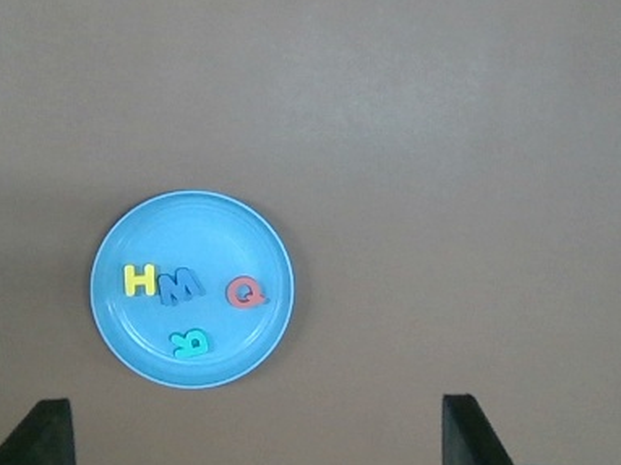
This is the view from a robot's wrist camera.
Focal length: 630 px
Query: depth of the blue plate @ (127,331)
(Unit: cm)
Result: Approx. 63.4 centimeters
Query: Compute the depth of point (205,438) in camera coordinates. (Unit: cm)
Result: Approx. 66.8 centimeters
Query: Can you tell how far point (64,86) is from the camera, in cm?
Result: Approx. 60.1 centimeters
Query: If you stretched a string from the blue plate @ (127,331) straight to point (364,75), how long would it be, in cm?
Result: Approx. 35.0 centimeters
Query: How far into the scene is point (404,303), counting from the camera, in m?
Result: Approx. 0.663 meters
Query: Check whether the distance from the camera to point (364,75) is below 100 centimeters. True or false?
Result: True
